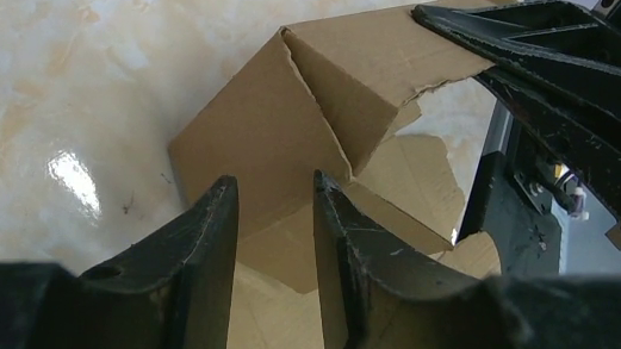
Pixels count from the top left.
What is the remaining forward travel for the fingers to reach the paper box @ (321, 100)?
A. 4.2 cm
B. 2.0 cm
B
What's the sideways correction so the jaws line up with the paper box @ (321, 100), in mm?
right: 15 mm
